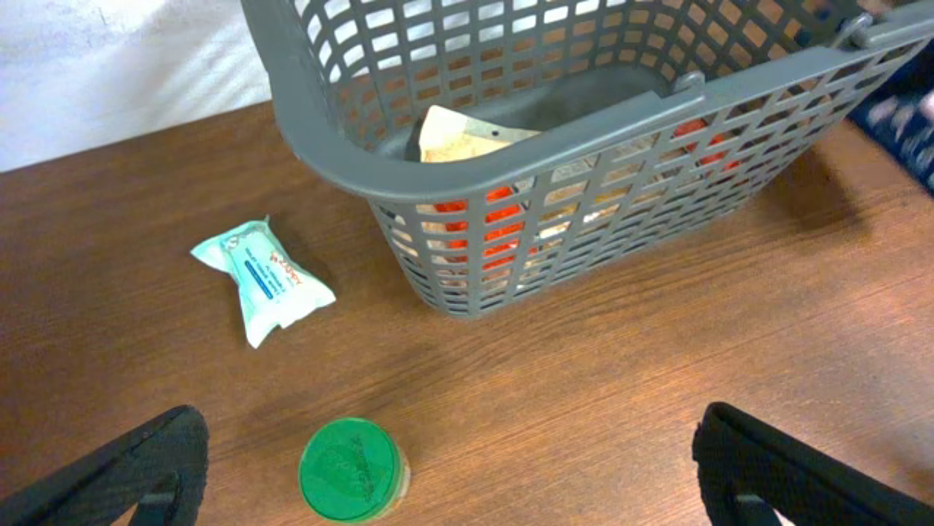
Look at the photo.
In image coordinates where y increases downward, which object has the bigger y value: the green-lidded jar or the wipes packet at (283, 292)? the green-lidded jar
If the gripper's lateral error is its position minus the green-lidded jar's, with rightward positive in the camera view, is that error positive or negative? positive
Say someone nudges the wipes packet at (283, 292) straight toward the middle of the picture. Would it slide right or left? right
